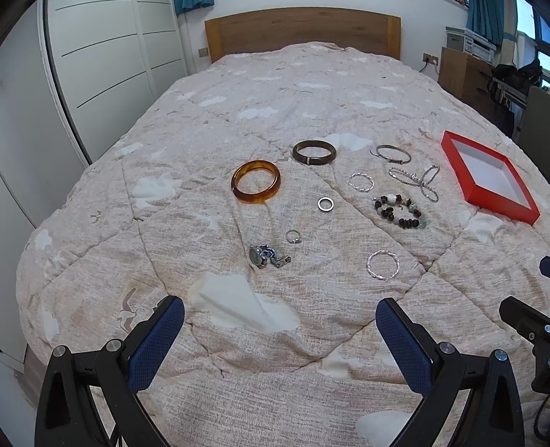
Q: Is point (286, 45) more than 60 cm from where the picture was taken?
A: Yes
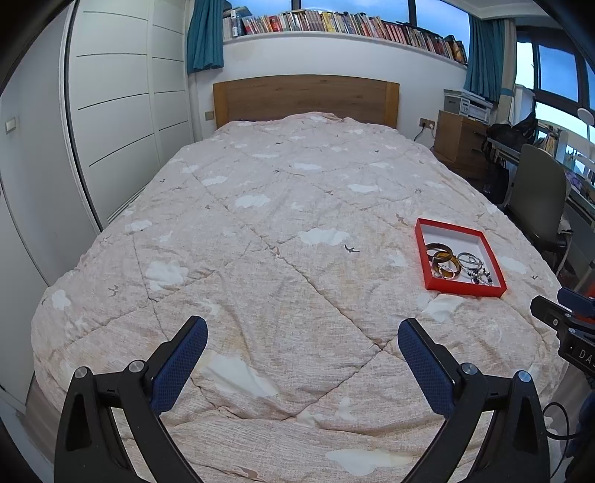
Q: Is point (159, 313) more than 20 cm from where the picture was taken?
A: Yes
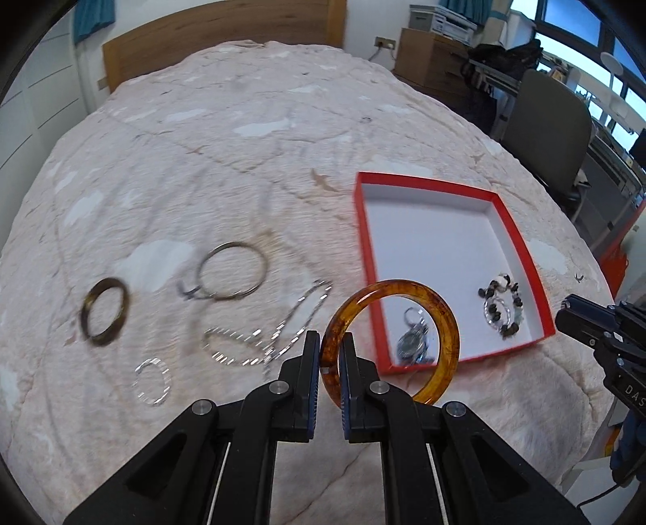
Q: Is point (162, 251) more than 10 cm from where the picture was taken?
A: Yes
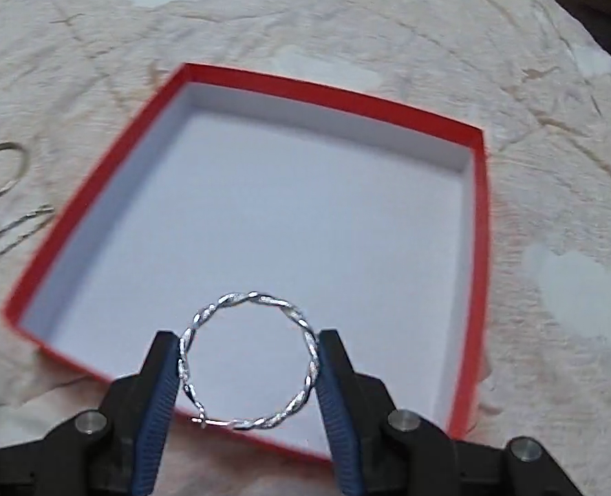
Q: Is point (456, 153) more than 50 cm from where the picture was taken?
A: No
